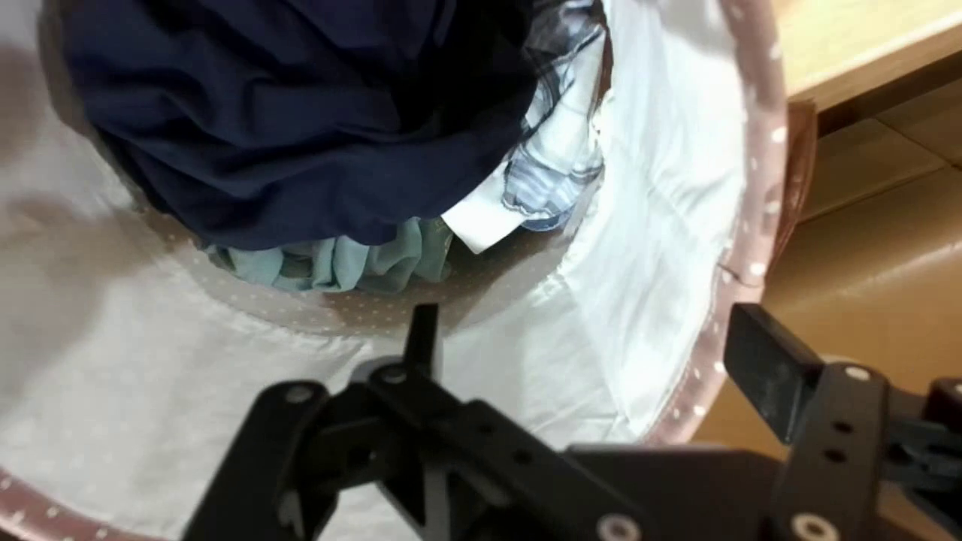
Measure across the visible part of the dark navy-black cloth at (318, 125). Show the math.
Actual span ≈ 24.6 cm
Edges: (92, 125), (519, 125)
Span in the image = 519 − 92 = 427 px
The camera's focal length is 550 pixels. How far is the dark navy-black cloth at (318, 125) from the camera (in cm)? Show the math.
Depth = focal length × actual span ÷ span in the image = 550 × 24.6 ÷ 427 = 31.7 cm
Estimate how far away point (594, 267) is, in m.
0.374
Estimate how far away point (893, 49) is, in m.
0.609
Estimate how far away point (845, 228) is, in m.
0.877
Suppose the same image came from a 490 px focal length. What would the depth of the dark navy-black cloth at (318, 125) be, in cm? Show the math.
Depth = focal length × actual span ÷ span in the image = 490 × 24.6 ÷ 427 = 28.2 cm
